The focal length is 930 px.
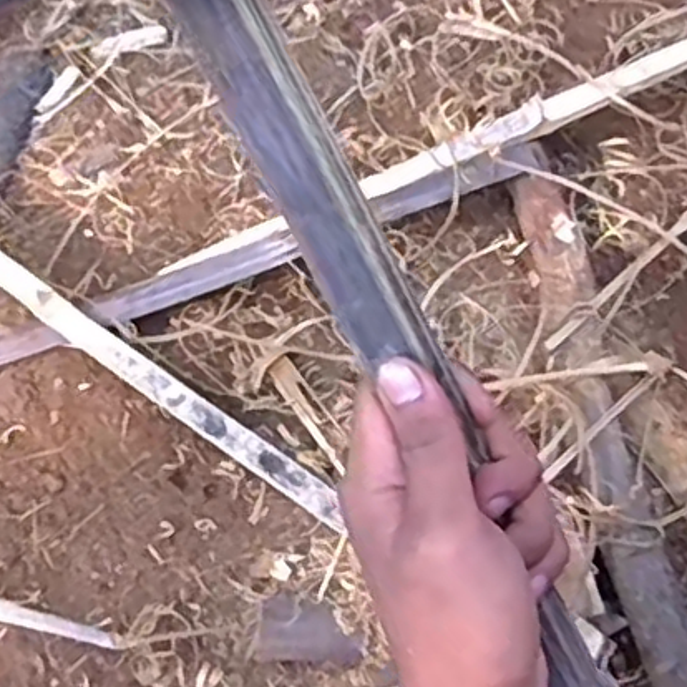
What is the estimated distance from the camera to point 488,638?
0.271m

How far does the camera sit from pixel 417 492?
287 millimetres

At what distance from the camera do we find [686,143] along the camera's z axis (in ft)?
3.195

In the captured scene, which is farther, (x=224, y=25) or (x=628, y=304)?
(x=628, y=304)

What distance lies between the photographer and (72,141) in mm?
1025

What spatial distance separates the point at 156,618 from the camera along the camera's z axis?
0.781 meters

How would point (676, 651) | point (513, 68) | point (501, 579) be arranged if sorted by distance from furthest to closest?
point (513, 68) > point (676, 651) > point (501, 579)

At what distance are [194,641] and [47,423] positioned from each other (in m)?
0.248

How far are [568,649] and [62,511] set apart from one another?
59.3 centimetres

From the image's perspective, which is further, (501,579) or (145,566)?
(145,566)

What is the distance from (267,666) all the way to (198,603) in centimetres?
8.6

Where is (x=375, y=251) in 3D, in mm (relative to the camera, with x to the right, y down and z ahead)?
(10, -29, 299)

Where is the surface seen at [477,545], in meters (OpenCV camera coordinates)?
(0.040, 0.060, 0.273)

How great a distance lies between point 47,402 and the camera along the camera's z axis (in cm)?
87.3

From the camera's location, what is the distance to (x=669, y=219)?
95.8 cm

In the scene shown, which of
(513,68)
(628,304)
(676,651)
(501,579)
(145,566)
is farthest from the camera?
(513,68)

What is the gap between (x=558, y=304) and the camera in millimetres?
837

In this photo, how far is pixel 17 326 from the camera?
0.908m

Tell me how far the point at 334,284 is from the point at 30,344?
66.4cm

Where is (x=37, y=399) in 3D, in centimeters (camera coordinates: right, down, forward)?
(-28.4, 5.2, 87.6)

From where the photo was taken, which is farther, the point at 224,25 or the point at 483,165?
the point at 483,165

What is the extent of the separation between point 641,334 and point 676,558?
21.3cm

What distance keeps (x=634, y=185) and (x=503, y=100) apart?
17.2 centimetres
